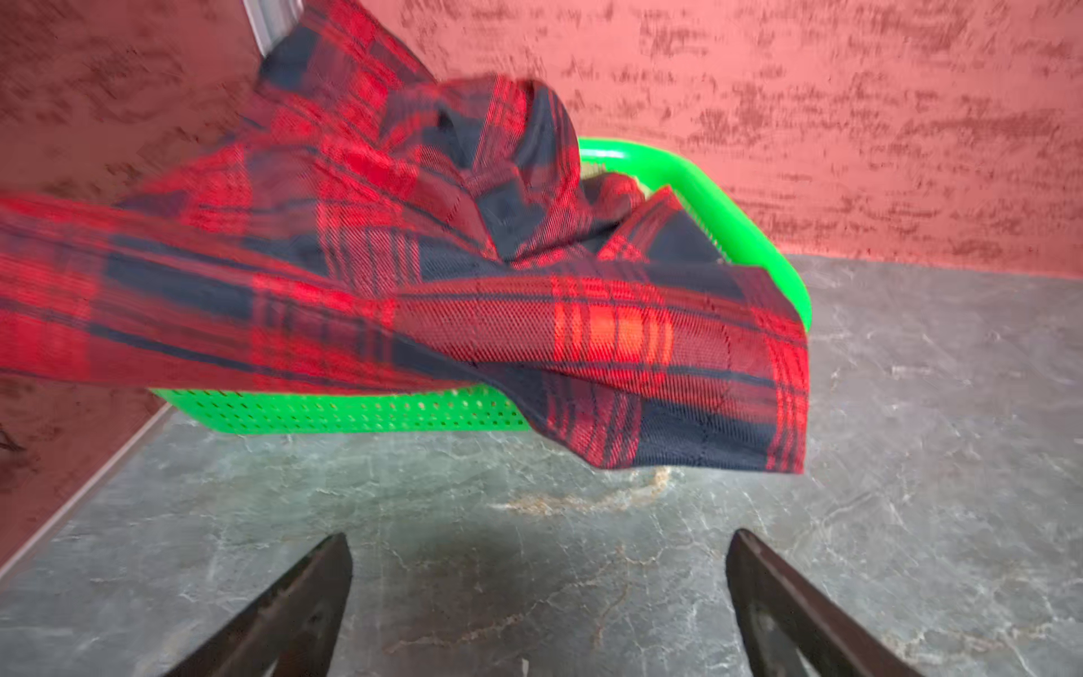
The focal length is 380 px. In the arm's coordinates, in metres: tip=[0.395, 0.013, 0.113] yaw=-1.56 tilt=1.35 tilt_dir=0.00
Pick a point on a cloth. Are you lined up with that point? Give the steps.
Cloth: pixel (385, 245)
Going straight down, the gripper lands at: (522, 667)
Offset right in the picture ~ -0.059 m
Offset up in the picture ~ 0.096 m
Picture right, in the arm's axes = (cos(yaw), sin(yaw)) = (cos(-1.56), sin(-1.56)) = (0.011, -1.000)
Picture up, in the arm's axes = (-sin(yaw), cos(yaw)) = (1.000, 0.011)
Move = offset right * picture right + offset up * picture up = -0.059 * (0.011, -1.000) + 0.096 * (1.000, 0.011) = (0.095, 0.060) m
Goal = tip + move = (0.395, 0.013) + (0.095, 0.060) = (0.490, 0.073) m
Length of the move = sqrt(0.095**2 + 0.060**2) = 0.112 m
Lined up (within 0.02 m)? 0.112 >= 0.02, so no
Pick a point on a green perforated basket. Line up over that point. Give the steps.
Green perforated basket: pixel (475, 407)
Going straight down, the gripper lands at: (522, 667)
Offset right in the picture ~ -0.028 m
Offset up in the picture ~ 0.094 m
Picture right, in the arm's axes = (cos(yaw), sin(yaw)) = (cos(-1.56), sin(-1.56)) = (0.011, -1.000)
Picture up, in the arm's axes = (-sin(yaw), cos(yaw)) = (1.000, 0.011)
Move = offset right * picture right + offset up * picture up = -0.028 * (0.011, -1.000) + 0.094 * (1.000, 0.011) = (0.094, 0.029) m
Goal = tip + move = (0.395, 0.013) + (0.094, 0.029) = (0.489, 0.042) m
Length of the move = sqrt(0.094**2 + 0.029**2) = 0.098 m
Lined up to begin with (within 0.02 m)? 0.098 >= 0.02, so no
